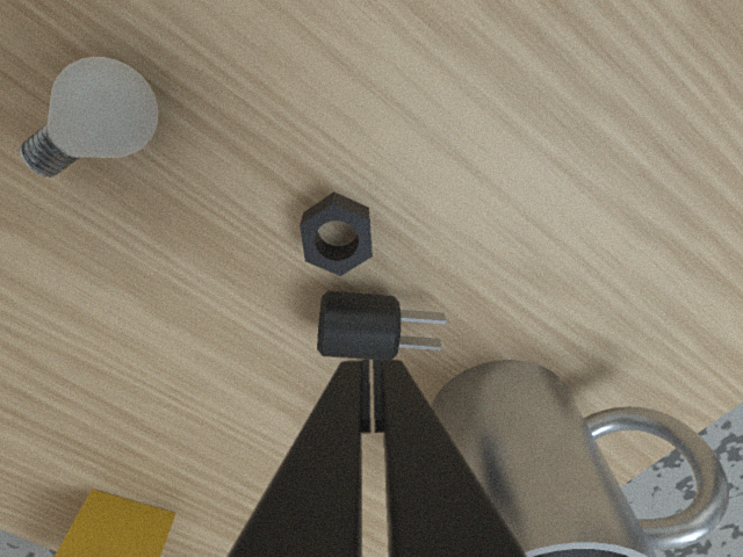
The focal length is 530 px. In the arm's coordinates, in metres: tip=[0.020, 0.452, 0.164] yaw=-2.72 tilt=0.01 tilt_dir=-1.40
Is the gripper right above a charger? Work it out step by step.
Charger: at (369, 326)
Where the gripper would land: (368, 228)
Gap right in the picture ≈ 0.000 m
Gap up in the picture ≈ -0.036 m
Picture right, in the arm's axes = (cos(yaw), sin(yaw)) = (cos(-2.72), sin(-2.72)) = (-0.912, -0.409)
Picture up, in the arm's axes = (-sin(yaw), cos(yaw)) = (0.409, -0.912)
Move = gap right * picture right + gap up * picture up = 0.000 * (-0.912, -0.409) + (-0.036) * (0.409, -0.912) = (-0.015, 0.033) m
Target = tip + move = (0.020, 0.452) + (-0.015, 0.033) = (0.005, 0.485) m
Distance to move = sqrt((-0.015)^2 + 0.033^2) = 0.036 m
Lined up (within 0.02 m)? 0.036 >= 0.02, so no
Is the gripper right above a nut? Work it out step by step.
Nut: at (329, 252)
Where the gripper would land: (368, 228)
Gap right in the picture ≈ -0.016 m
Gap up in the picture ≈ -0.013 m
Picture right, in the arm's axes = (cos(yaw), sin(yaw)) = (cos(-2.72), sin(-2.72)) = (-0.912, -0.409)
Picture up, in the arm's axes = (-sin(yaw), cos(yaw)) = (0.409, -0.912)
Move = gap right * picture right + gap up * picture up = -0.016 * (-0.912, -0.409) + (-0.013) * (0.409, -0.912) = (0.009, 0.018) m
Target = tip + move = (0.020, 0.452) + (0.009, 0.018) = (0.029, 0.470) m
Distance to move = sqrt(0.009^2 + 0.018^2) = 0.02012 m
Lined up (within 0.02 m)? 0.02012 >= 0.02, so no
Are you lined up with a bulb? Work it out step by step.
Bulb: at (92, 116)
Where the gripper would land: (368, 228)
Gap right in the picture ≈ -0.081 m
Gap up in the picture ≈ 0.044 m
Picture right, in the arm's axes = (cos(yaw), sin(yaw)) = (cos(-2.72), sin(-2.72)) = (-0.912, -0.409)
Picture up, in the arm's axes = (-sin(yaw), cos(yaw)) = (0.409, -0.912)
Move = gap right * picture right + gap up * picture up = -0.081 * (-0.912, -0.409) + 0.044 * (0.409, -0.912) = (0.092, -0.007) m
Target = tip + move = (0.020, 0.452) + (0.092, -0.007) = (0.112, 0.445) m
Distance to move = sqrt(0.092^2 + (-0.007)^2) = 0.092 m
Lined up (within 0.02 m)? 0.092 >= 0.02, so no
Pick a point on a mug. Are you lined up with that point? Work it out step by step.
Mug: at (567, 467)
Where the gripper would land: (368, 228)
Gap right in the picture ≈ 0.068 m
Gap up in the picture ≈ -0.072 m
Picture right, in the arm's axes = (cos(yaw), sin(yaw)) = (cos(-2.72), sin(-2.72)) = (-0.912, -0.409)
Picture up, in the arm's axes = (-sin(yaw), cos(yaw)) = (0.409, -0.912)
Move = gap right * picture right + gap up * picture up = 0.068 * (-0.912, -0.409) + (-0.072) * (0.409, -0.912) = (-0.091, 0.038) m
Target = tip + move = (0.020, 0.452) + (-0.091, 0.038) = (-0.071, 0.490) m
Distance to move = sqrt((-0.091)^2 + 0.038^2) = 0.099 m
Lined up (within 0.02 m)? 0.099 >= 0.02, so no
